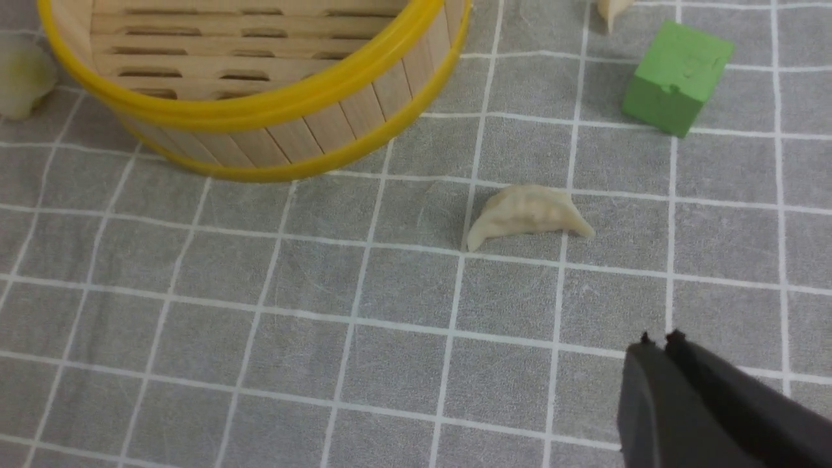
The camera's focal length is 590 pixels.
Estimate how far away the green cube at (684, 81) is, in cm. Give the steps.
Actual size: about 3.4 cm
Edge pixels: (642, 60), (710, 94)
Size in the image = sqrt((710 - 642)^2 + (94 - 60)^2) = 76 px
Depth = focal length * actual size / size in the image = 590 * 3.4 / 76 = 26.4 cm
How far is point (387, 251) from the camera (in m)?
0.297
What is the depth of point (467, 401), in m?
0.266
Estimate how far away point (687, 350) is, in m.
0.103
